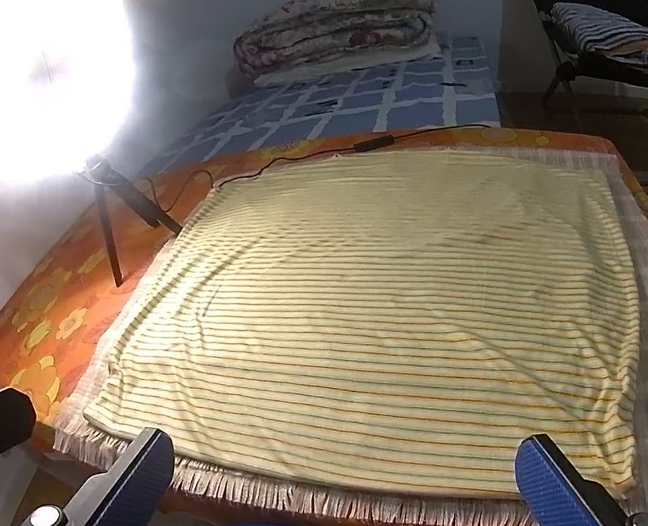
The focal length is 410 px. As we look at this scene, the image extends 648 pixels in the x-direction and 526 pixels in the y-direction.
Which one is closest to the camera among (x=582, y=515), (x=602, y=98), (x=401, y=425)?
(x=582, y=515)

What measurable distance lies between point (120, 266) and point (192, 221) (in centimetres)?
15.0

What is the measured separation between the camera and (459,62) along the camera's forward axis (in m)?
1.189

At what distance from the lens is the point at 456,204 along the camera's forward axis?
1.564 feet

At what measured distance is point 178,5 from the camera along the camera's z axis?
141.7cm

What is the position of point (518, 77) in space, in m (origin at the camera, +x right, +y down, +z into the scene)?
(0.883, -0.890, 1.633)

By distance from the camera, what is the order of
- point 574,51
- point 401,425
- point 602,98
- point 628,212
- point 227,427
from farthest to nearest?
1. point 602,98
2. point 574,51
3. point 628,212
4. point 227,427
5. point 401,425

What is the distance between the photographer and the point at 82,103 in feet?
1.566

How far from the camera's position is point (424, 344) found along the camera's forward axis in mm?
334

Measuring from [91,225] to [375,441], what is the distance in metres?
0.861

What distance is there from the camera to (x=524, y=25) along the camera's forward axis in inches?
58.07

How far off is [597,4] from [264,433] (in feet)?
5.737

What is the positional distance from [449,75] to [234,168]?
0.683 meters

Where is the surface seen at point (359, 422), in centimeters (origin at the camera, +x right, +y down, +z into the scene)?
(2.7, 12.0, 29.6)

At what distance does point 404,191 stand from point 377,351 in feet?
0.839

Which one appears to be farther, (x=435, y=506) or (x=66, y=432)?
(x=66, y=432)

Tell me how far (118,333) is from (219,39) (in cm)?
155.1

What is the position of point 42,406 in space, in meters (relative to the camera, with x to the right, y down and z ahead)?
(-0.372, 0.174, 0.425)

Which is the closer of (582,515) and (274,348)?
(582,515)

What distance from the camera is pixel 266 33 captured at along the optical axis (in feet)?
4.357

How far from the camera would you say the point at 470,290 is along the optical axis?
1.206 feet

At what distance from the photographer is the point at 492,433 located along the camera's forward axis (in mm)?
258

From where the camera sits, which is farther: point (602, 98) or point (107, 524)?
point (602, 98)
